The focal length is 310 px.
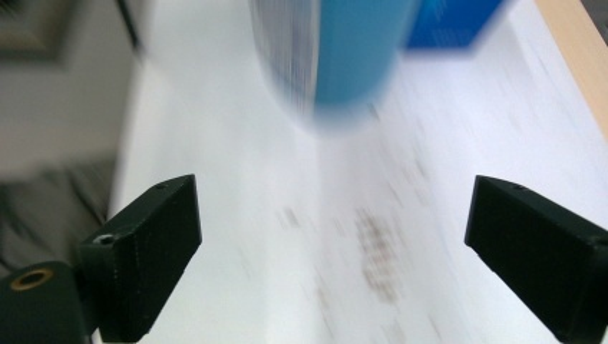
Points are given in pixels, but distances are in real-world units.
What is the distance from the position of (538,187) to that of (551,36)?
0.23 meters

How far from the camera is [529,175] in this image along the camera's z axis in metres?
0.32

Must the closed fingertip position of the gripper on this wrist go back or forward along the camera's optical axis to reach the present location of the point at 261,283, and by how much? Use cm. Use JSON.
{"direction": "forward", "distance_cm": 15.8}

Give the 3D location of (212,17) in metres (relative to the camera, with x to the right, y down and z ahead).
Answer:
(-0.119, -0.203, 0.408)

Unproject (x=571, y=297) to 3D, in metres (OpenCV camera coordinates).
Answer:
(0.056, 0.026, 0.065)

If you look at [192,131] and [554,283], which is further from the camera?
[192,131]

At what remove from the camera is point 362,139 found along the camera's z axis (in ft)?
1.09

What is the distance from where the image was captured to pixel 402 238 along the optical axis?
28.9cm

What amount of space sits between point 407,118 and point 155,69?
0.30m

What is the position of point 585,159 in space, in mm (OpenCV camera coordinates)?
(299, -13, 328)

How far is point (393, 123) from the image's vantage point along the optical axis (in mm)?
342

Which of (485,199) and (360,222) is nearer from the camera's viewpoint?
(485,199)

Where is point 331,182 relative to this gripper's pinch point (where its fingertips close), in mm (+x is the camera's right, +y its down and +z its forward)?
(19, 4, 199)

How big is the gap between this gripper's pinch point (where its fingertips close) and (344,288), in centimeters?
18.5

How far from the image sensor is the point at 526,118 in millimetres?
349

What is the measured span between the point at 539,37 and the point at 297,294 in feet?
1.45

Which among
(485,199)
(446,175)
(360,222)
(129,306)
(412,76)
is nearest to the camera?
(129,306)

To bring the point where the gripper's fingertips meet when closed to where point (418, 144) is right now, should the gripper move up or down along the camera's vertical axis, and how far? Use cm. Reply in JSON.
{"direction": "up", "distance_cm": 3.6}

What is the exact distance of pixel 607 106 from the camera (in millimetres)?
378

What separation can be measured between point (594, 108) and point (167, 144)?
0.50 metres

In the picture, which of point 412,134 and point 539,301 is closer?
point 539,301

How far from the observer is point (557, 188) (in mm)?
313

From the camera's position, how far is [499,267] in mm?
85

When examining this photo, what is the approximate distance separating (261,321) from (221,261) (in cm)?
6.2

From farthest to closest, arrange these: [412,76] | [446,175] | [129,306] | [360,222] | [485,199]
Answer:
[412,76], [446,175], [360,222], [485,199], [129,306]

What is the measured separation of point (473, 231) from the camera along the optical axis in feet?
0.31

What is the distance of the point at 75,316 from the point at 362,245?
25.6 centimetres
